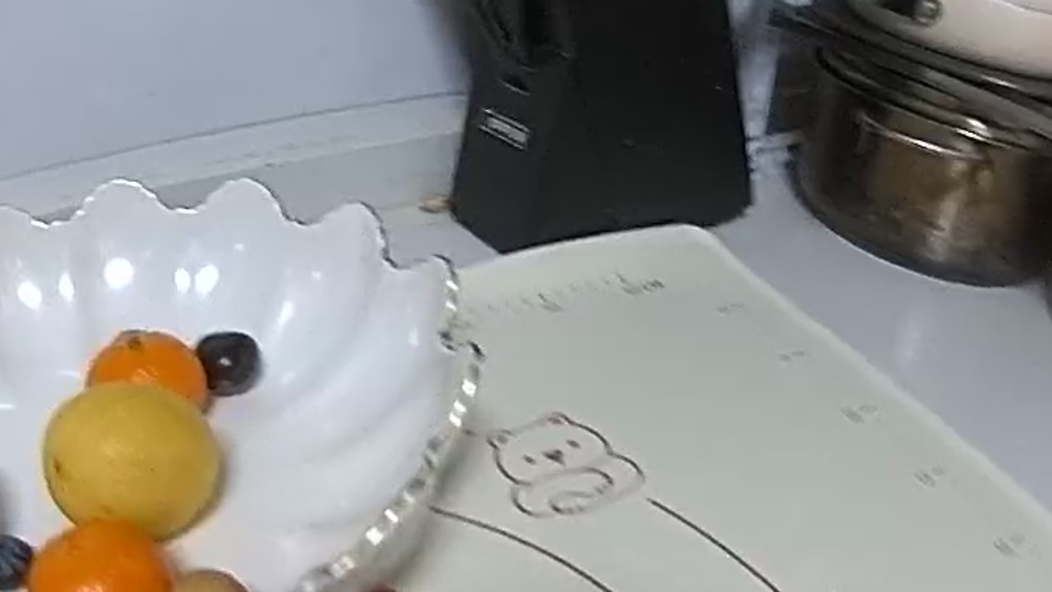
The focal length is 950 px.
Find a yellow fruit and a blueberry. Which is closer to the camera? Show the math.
Yellow fruit: pixel (127, 452), depth ≈ 28.5 cm
Blueberry: pixel (229, 356), depth ≈ 37.9 cm
Depths: 28.5 < 37.9
Closer to the camera: yellow fruit
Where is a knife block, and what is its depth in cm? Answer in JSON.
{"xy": [620, 128], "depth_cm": 46.8}
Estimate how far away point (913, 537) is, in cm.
33.8
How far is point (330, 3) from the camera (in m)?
0.482
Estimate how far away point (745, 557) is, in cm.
33.0
